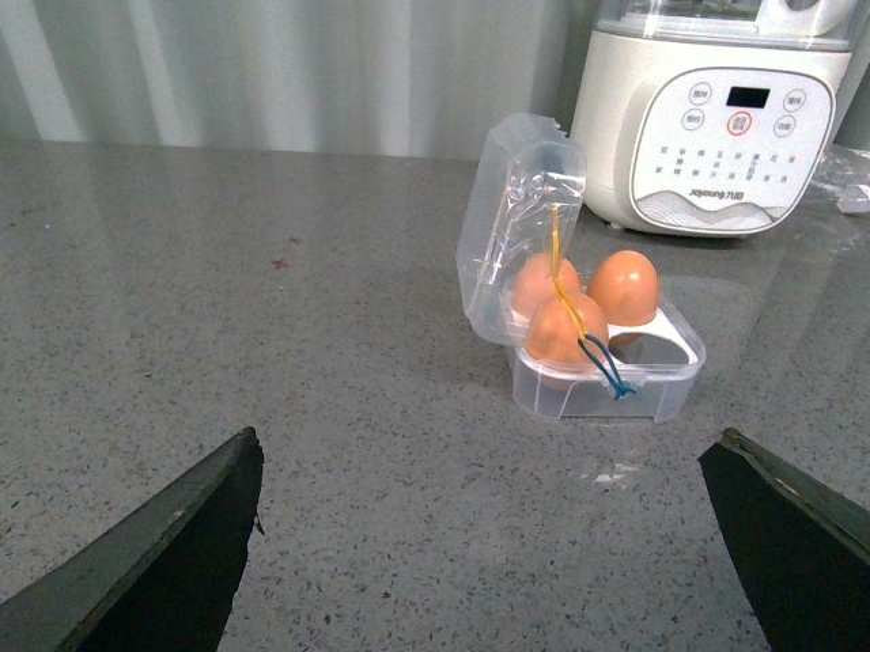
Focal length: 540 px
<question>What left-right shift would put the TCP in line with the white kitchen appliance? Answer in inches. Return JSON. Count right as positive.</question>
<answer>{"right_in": 8.1}</answer>
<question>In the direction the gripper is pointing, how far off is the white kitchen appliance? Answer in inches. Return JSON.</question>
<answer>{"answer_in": 14.8}</answer>
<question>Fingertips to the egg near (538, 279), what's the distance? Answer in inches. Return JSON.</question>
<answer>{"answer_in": 6.6}</answer>
